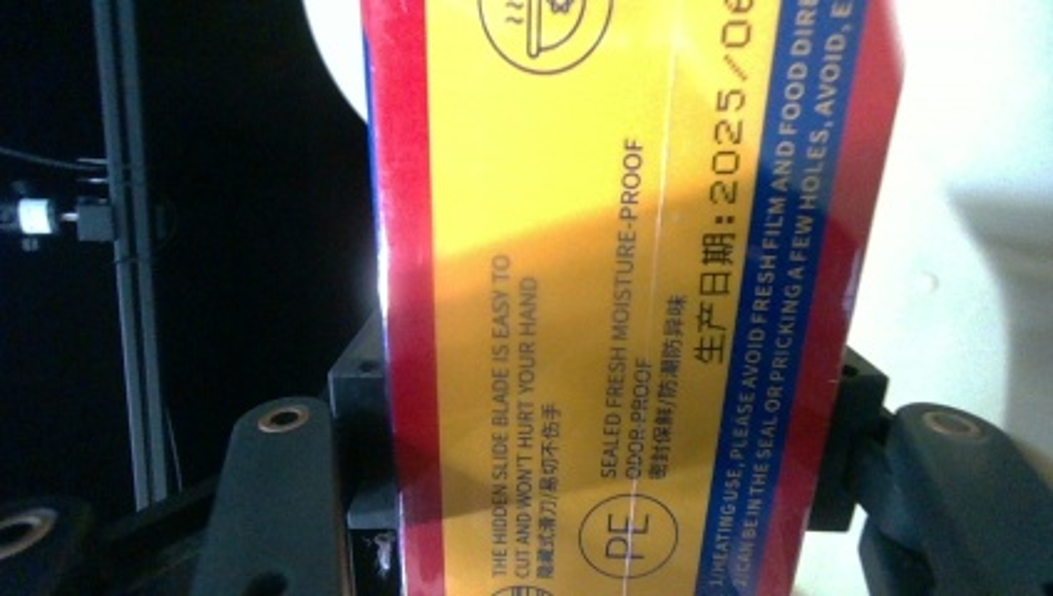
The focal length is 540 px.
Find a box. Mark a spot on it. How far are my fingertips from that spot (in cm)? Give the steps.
Where the fingertips would meet: at (568, 329), depth ≈ 11.2 cm
Box: at (622, 284), depth ≈ 6.4 cm
Ahead = object depth − fingertip depth = 6.4 − 11.2 = -4.8 cm
Right of the fingertips ≈ 0.3 cm
Down from the fingertips ≈ -0.8 cm
Total distance = √(ahead² + right² + down²) = √((-4.8)² + 0.3² + (-0.8)²) = 4.9 cm
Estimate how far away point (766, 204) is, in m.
0.06
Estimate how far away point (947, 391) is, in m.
0.19
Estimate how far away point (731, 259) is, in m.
0.06
